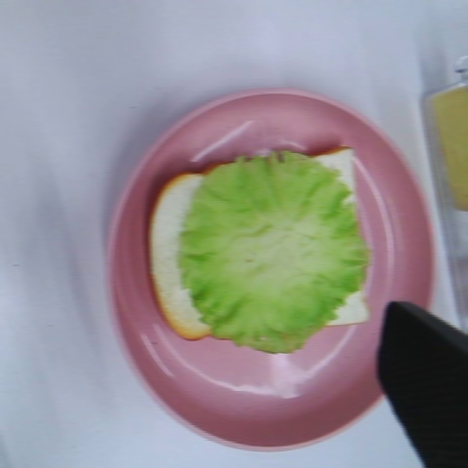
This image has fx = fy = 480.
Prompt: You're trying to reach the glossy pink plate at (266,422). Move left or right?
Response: Right

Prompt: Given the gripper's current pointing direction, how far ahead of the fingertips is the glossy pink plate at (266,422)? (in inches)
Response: 5.0 inches

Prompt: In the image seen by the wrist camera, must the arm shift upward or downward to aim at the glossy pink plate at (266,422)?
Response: Down

